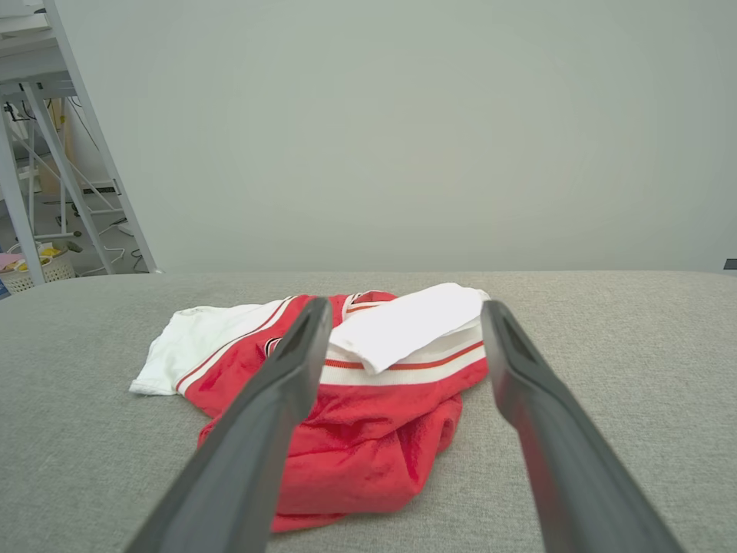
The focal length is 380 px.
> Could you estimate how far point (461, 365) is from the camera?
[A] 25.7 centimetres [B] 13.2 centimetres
[A] 25.7 centimetres
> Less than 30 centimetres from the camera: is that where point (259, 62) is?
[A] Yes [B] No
[B] No
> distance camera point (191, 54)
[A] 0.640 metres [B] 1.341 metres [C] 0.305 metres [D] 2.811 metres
[A] 0.640 metres
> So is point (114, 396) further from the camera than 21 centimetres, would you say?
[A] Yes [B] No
[A] Yes
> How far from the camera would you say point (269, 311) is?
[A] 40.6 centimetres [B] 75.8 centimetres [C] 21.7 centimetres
[A] 40.6 centimetres
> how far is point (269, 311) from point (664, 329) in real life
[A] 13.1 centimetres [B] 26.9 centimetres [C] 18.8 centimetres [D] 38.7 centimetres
[D] 38.7 centimetres
